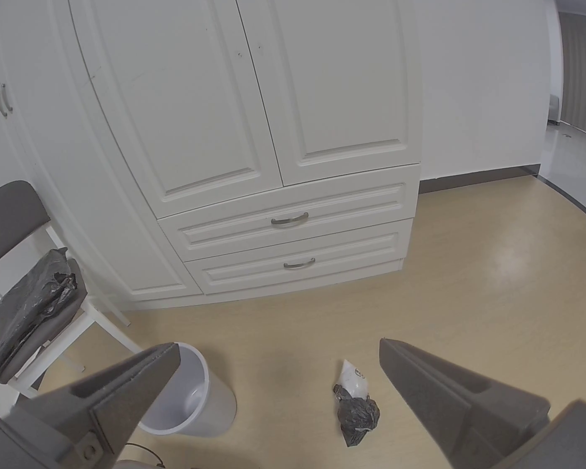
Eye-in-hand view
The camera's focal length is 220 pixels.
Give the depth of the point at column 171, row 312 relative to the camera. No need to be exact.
845 mm.
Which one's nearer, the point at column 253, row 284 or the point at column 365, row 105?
The point at column 365, row 105, I think.
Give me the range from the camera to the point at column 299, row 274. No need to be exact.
The depth is 778 mm.
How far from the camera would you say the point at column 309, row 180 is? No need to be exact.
It's roughly 567 mm from the lens.
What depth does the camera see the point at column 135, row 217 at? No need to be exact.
Roughly 571 mm from the viewpoint.
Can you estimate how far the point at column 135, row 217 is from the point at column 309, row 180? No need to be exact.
They're about 542 mm apart.
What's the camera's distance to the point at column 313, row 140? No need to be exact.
The point at column 313, row 140 sits about 505 mm away.
